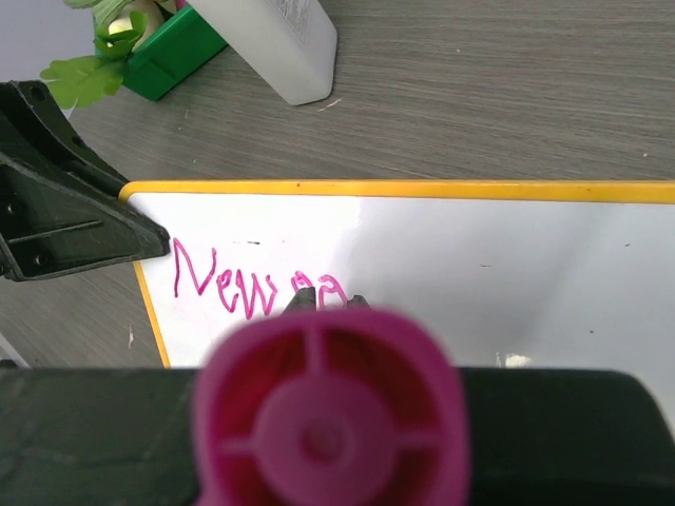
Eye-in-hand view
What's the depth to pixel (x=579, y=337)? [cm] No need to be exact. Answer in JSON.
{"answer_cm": 13}
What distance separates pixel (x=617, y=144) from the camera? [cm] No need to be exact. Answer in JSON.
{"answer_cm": 25}
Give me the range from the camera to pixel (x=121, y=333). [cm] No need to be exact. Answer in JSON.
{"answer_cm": 41}
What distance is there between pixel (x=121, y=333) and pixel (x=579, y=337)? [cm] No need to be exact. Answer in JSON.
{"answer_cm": 41}
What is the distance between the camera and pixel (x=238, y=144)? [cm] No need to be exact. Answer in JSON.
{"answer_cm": 40}
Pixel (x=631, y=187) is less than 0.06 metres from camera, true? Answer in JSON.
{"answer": false}
